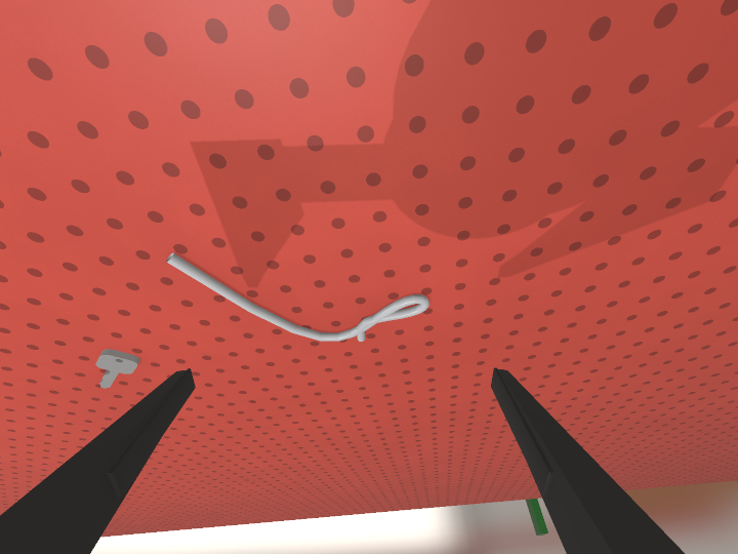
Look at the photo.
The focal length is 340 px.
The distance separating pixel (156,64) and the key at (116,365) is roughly 17.9cm.
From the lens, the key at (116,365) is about 19.9cm away.
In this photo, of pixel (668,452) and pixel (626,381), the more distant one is pixel (668,452).
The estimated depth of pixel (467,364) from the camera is 22.9cm.
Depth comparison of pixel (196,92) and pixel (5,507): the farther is pixel (5,507).
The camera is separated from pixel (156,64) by 9.2cm.
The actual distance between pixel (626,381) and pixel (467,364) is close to 13.8cm.
